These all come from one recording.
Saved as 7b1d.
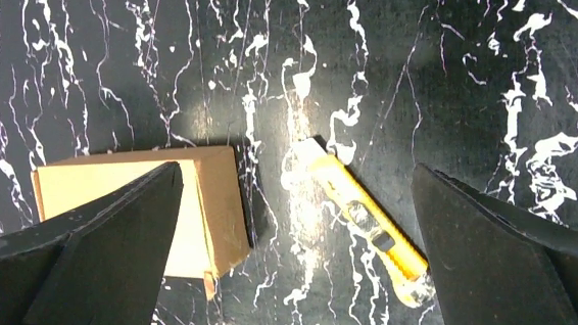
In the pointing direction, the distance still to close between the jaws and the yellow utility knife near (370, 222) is 49 millimeters.
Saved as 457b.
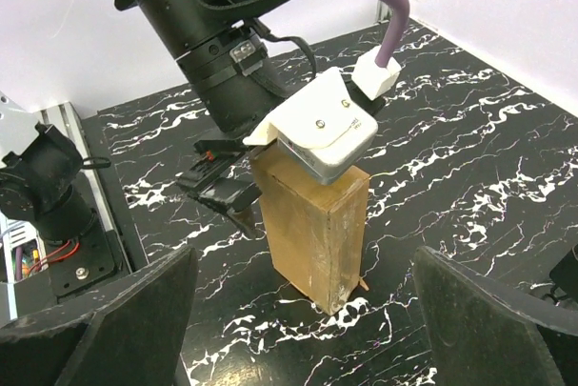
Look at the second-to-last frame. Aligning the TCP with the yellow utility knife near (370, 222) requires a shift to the right.
